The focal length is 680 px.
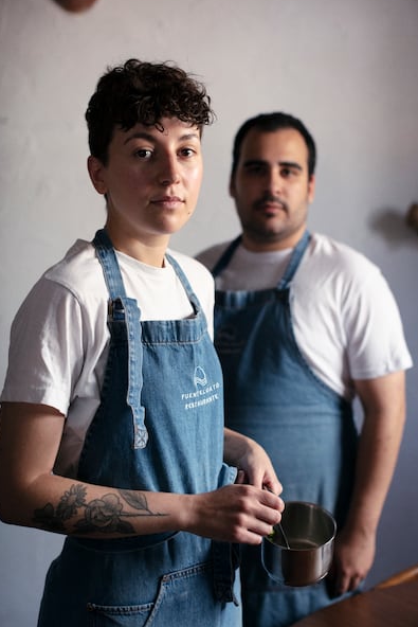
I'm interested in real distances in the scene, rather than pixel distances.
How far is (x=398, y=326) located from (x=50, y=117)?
0.93 m

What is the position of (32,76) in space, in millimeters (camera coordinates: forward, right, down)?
(1542, -397, -532)

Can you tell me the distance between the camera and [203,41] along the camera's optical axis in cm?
179

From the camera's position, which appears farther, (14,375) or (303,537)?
(303,537)

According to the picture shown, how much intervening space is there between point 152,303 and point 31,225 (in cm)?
64

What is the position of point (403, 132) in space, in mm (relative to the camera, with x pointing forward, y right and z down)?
(2069, 589, -546)

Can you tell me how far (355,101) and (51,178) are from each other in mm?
961

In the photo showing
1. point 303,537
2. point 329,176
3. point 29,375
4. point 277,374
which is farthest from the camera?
point 329,176

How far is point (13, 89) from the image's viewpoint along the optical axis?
1524mm

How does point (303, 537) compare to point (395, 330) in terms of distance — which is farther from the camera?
point (395, 330)

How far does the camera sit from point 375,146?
2.06 m

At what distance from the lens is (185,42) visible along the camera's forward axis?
5.75ft

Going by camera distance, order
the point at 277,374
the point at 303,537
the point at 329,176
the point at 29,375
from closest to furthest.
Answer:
the point at 29,375 < the point at 303,537 < the point at 277,374 < the point at 329,176

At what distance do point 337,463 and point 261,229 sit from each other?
0.57m

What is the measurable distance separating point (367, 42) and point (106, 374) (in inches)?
58.8

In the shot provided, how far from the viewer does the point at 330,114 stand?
201 cm

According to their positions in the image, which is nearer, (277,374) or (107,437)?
(107,437)

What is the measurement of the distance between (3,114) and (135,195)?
0.67 m

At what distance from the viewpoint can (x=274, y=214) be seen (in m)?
1.62

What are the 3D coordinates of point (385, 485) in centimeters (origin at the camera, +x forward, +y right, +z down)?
(157, 40, 39)

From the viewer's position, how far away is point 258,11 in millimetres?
1869

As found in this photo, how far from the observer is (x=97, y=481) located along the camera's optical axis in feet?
3.23

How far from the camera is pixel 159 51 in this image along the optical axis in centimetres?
171
